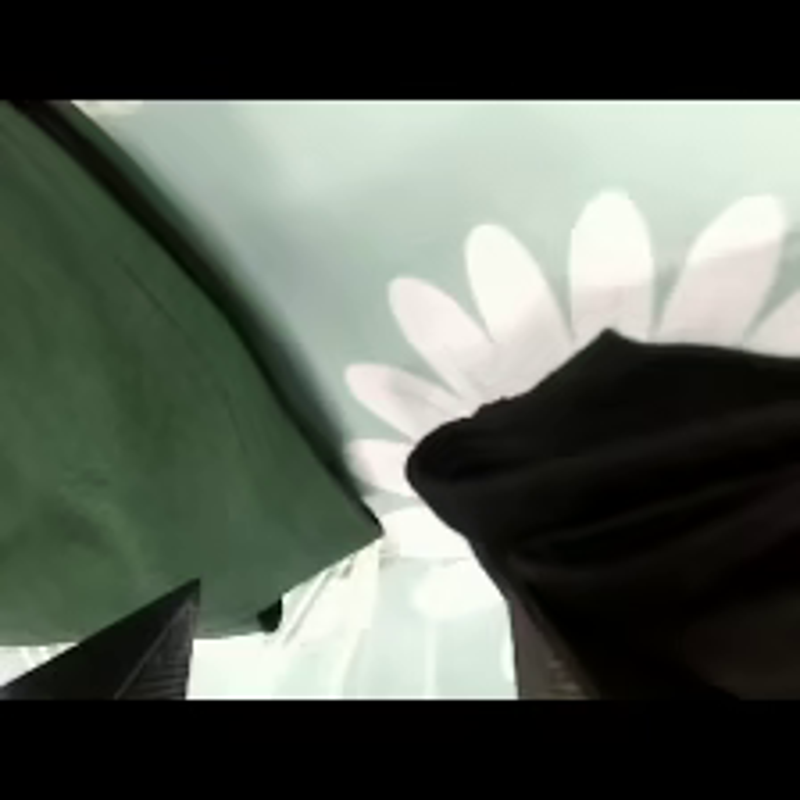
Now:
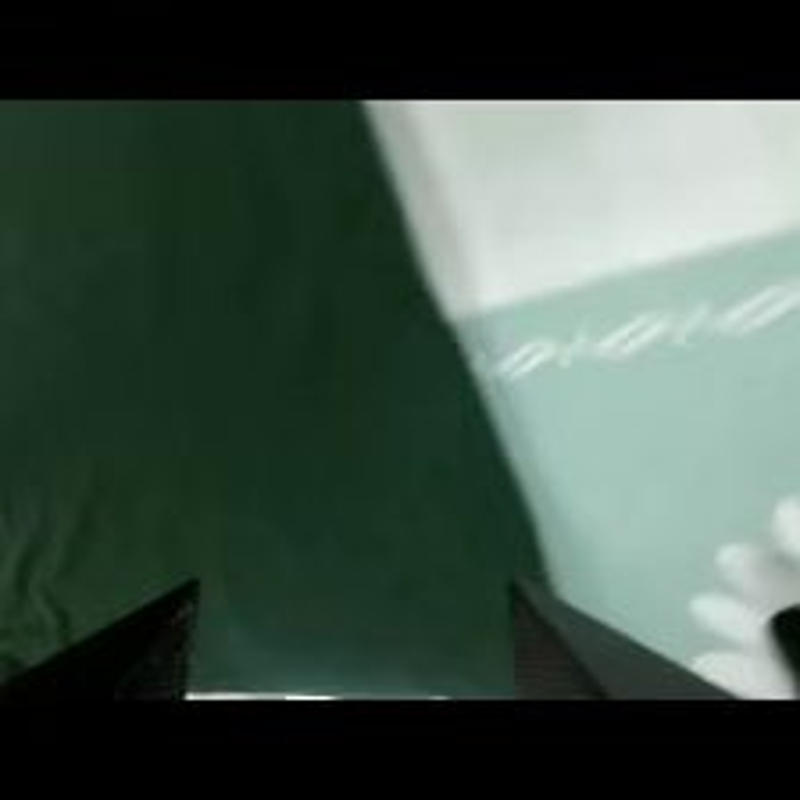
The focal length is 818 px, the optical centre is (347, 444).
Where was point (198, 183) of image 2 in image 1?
out of view
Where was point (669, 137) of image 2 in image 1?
out of view
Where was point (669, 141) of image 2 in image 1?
out of view
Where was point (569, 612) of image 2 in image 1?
on the gripper
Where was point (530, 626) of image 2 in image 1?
on the gripper
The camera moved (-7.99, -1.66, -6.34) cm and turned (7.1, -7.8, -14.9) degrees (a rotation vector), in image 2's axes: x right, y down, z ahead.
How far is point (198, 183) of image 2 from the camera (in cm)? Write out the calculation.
Match in image 1: out of view, so can't triangulate
Estimated depth ≈ 33.1 cm
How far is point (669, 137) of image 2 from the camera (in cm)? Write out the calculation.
Match in image 1: out of view, so can't triangulate
Estimated depth ≈ 22.9 cm
